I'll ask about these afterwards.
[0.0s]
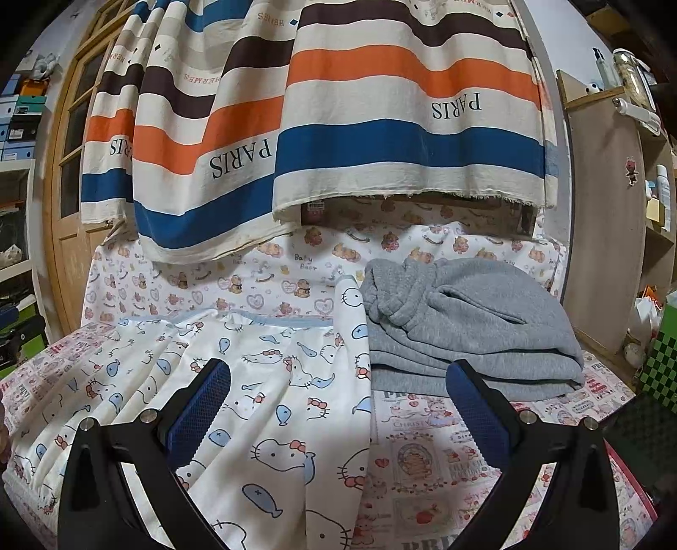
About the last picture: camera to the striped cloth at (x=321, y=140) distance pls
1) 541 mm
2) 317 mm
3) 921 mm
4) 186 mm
2)
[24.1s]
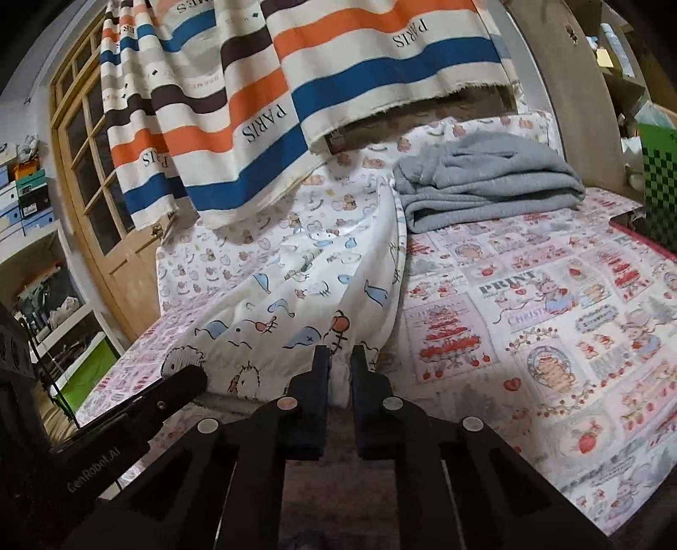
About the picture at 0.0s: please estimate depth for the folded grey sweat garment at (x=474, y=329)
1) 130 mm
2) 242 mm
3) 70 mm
2)
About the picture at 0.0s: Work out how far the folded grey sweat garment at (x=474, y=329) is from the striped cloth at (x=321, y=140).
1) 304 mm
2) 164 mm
1)
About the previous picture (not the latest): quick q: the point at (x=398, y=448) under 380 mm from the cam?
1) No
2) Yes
2)
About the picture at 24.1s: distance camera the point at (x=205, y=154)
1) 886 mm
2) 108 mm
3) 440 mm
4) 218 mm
3)
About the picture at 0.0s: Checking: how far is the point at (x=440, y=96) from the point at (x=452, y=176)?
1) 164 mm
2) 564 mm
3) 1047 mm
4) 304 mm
1)
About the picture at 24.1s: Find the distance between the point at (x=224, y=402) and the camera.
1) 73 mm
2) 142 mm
2)
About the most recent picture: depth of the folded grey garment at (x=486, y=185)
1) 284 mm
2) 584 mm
1)
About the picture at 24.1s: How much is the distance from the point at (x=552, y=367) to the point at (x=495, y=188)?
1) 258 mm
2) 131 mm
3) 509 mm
1)
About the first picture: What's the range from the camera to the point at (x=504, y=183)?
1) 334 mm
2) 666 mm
1)
